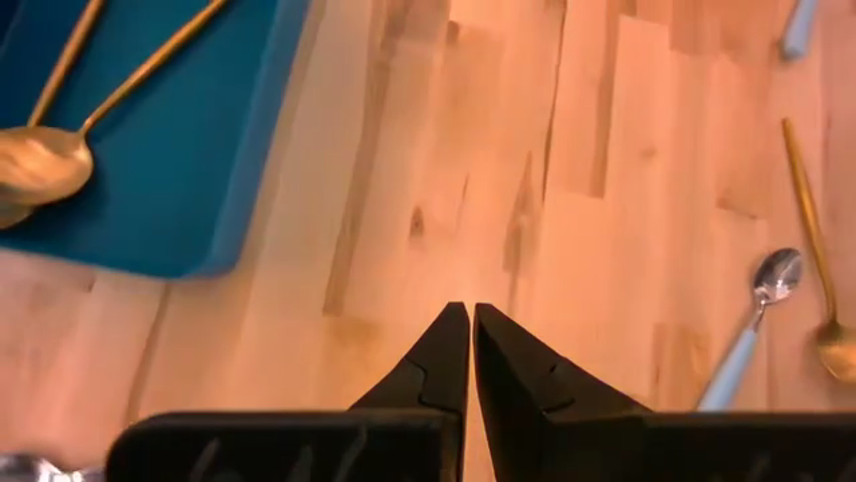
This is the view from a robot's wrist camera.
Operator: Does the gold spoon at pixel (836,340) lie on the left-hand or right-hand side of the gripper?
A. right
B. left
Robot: A.
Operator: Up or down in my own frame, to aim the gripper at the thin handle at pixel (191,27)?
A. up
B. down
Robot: A.
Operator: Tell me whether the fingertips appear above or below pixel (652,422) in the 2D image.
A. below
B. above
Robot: B.
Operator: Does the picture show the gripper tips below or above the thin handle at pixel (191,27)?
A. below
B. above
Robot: A.
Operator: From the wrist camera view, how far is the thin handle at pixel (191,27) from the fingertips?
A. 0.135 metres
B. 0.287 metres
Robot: B.
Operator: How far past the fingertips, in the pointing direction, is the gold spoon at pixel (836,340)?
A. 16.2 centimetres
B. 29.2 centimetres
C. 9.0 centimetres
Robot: A.
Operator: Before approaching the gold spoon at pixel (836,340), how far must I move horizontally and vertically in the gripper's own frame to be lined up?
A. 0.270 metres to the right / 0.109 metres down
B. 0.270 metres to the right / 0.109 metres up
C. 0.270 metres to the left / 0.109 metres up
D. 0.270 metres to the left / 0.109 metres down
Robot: A.
